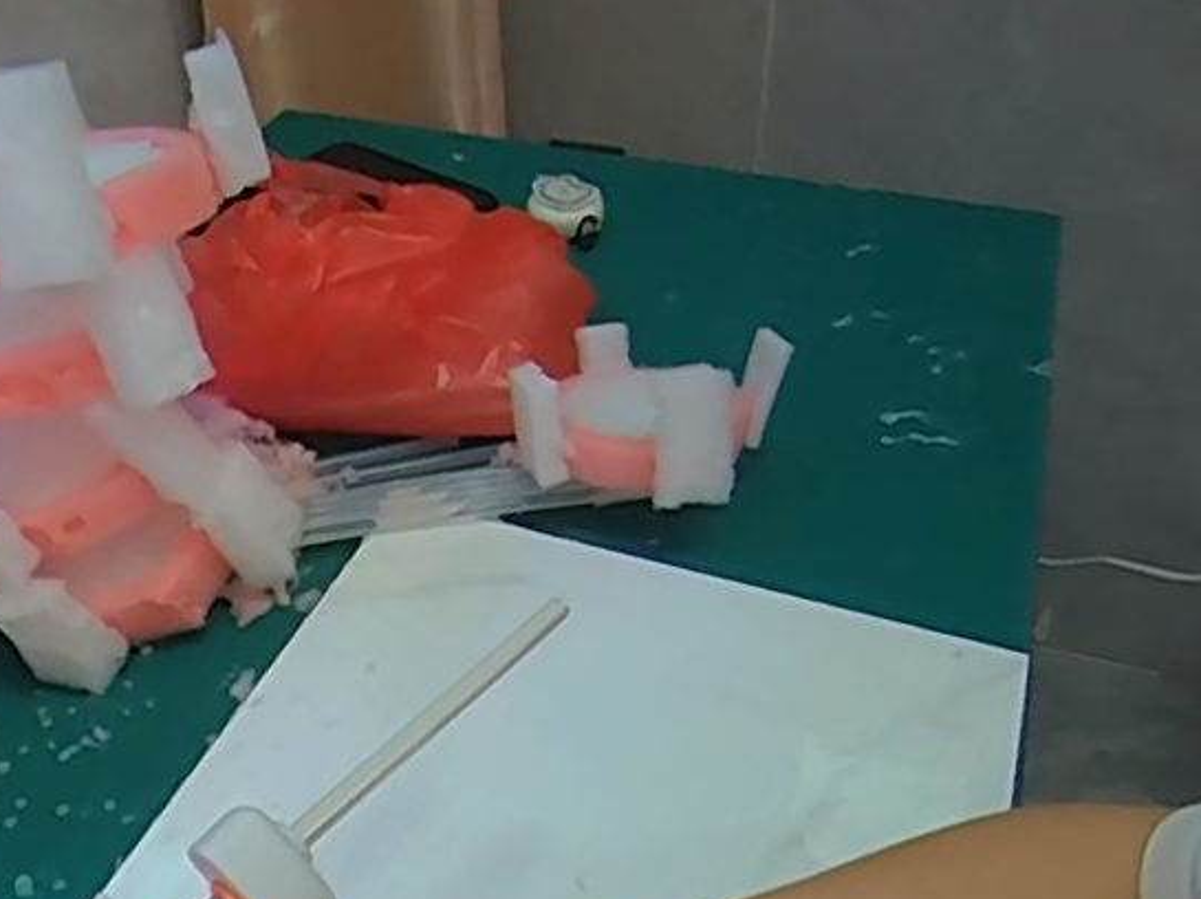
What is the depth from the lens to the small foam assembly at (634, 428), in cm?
59.1
